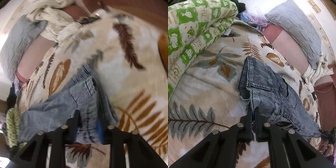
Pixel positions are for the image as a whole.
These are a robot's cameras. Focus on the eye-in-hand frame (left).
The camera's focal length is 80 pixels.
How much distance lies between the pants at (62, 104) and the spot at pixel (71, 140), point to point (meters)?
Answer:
0.151 m.
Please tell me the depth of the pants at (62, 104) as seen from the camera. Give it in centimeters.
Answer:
20.4 cm.
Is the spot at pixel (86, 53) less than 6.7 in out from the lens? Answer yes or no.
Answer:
No.
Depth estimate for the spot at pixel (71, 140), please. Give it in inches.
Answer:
2.4 in.
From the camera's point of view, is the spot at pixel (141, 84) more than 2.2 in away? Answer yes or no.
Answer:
Yes.
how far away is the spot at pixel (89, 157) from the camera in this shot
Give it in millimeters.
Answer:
121 mm.
